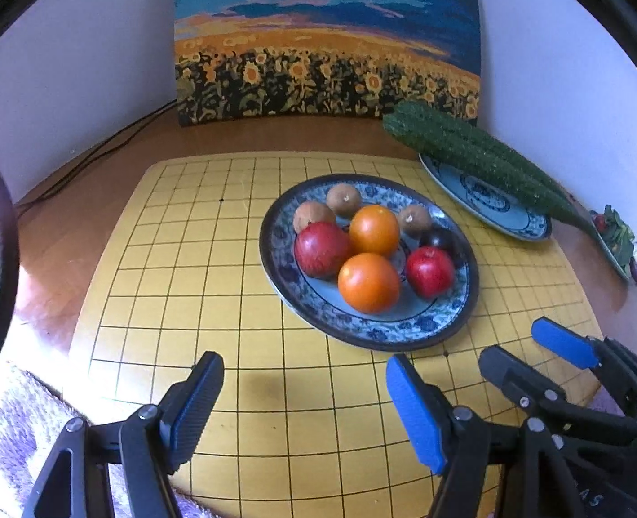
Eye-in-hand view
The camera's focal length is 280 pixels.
depth at point column 154, row 170 (centimeters) = 23.4
camera-to-point column 347, row 185 distance (centimeters) = 19.1
range to point column 522, row 339 (centimeters) = 15.4
far object point column 134, row 162 vs point column 522, row 376 = point column 134, row 162
Euclidean point column 522, row 376–point column 522, row 339 (centimeters) = 8.3
Euclidean distance point column 154, row 170 to point column 161, row 386 (centimeters) = 21.6
